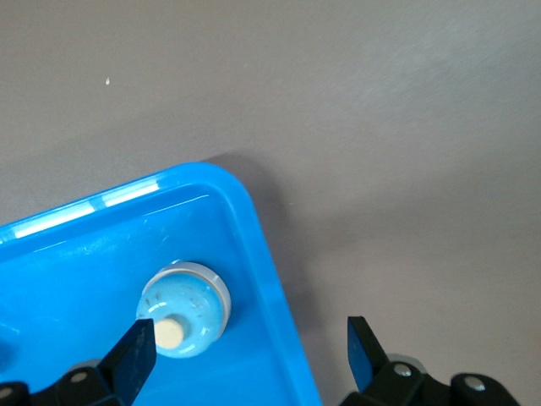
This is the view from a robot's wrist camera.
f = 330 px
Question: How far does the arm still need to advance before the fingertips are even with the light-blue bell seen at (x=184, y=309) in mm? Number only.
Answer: 45

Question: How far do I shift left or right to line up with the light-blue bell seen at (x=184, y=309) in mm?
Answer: 45 left

